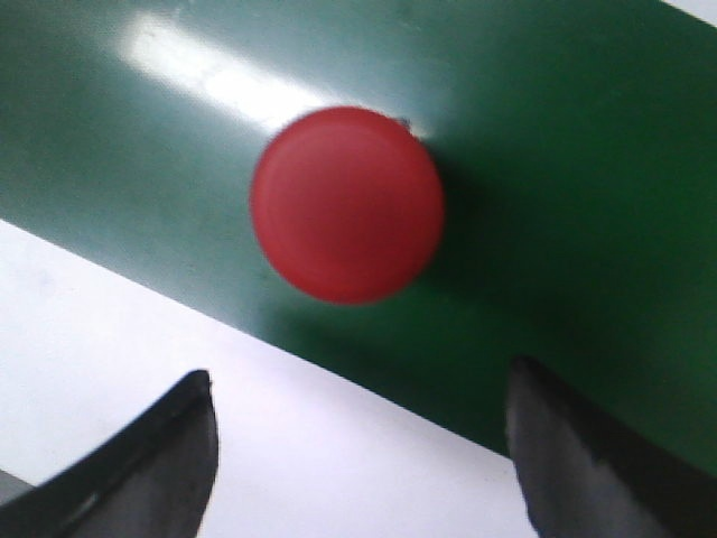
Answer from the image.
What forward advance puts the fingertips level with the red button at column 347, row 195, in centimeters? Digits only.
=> 1.0
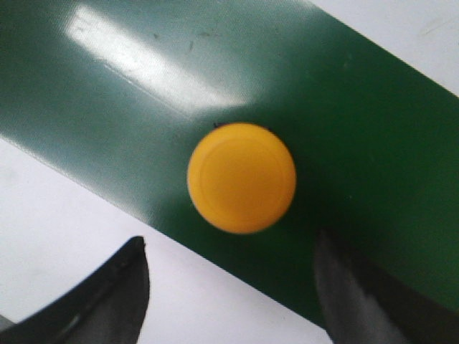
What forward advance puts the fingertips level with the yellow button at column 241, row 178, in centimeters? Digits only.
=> 2.6
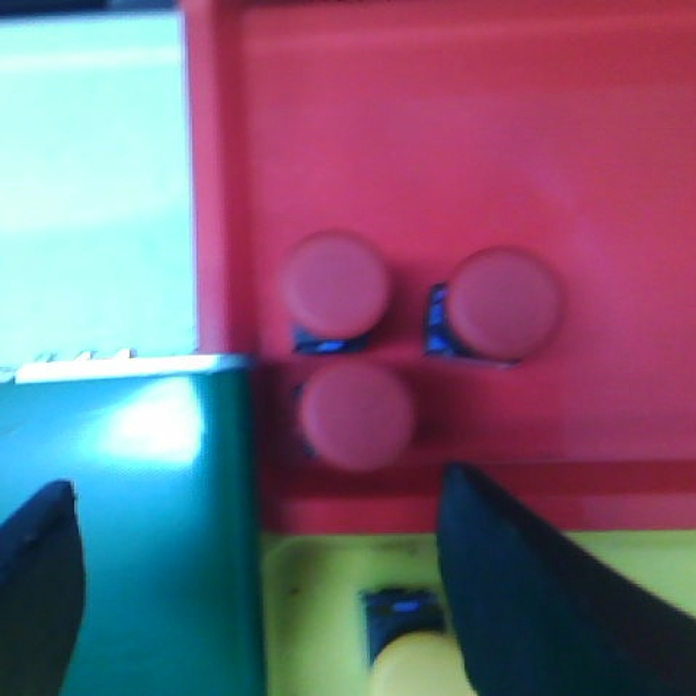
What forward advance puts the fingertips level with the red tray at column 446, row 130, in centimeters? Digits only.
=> 23.6
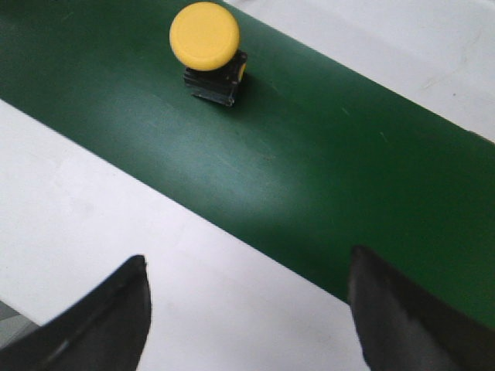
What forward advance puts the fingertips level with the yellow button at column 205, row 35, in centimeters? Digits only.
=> 11.4
